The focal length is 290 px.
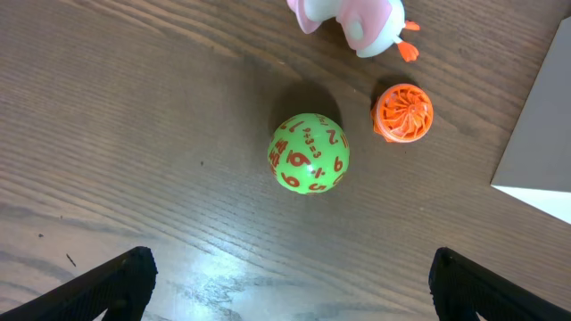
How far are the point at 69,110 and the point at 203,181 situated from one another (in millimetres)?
139

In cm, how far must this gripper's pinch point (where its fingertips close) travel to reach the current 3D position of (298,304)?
20.4

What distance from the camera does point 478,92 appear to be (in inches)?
11.24

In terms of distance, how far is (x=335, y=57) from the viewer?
278 mm

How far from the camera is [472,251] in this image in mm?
282

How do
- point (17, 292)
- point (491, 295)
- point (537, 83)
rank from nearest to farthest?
point (491, 295), point (17, 292), point (537, 83)

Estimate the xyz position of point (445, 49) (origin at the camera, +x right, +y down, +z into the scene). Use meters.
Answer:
(0.156, -0.110, 0.284)

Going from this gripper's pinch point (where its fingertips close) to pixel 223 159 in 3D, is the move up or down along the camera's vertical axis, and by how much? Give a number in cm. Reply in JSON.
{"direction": "up", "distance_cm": 3.5}

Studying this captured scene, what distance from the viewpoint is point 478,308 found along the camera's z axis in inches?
2.84

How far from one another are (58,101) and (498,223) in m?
0.43

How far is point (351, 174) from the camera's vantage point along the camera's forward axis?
0.28 m

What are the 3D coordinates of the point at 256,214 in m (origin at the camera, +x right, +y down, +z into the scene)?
(-0.029, 0.050, 0.271)

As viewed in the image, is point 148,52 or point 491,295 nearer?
point 491,295

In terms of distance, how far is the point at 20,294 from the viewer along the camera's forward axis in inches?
10.14

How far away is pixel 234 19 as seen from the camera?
273 mm

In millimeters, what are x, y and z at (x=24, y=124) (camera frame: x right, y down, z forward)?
(-239, -33, 260)

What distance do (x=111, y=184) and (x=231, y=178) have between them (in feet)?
0.36

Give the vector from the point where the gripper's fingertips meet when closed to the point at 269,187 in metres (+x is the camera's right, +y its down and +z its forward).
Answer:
(-0.016, -0.008, 0.177)

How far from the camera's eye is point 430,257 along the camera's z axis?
0.28 metres

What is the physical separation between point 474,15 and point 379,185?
195mm

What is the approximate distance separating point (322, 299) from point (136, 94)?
0.849 feet

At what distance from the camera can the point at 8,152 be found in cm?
25.9

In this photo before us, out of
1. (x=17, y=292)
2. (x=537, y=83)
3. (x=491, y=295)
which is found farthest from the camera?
(x=537, y=83)

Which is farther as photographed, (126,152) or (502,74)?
(502,74)

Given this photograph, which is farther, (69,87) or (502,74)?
(502,74)

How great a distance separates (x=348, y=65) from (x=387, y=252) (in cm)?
18.4

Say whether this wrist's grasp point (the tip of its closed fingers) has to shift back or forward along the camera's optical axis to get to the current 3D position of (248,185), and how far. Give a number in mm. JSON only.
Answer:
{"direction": "forward", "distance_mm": 176}
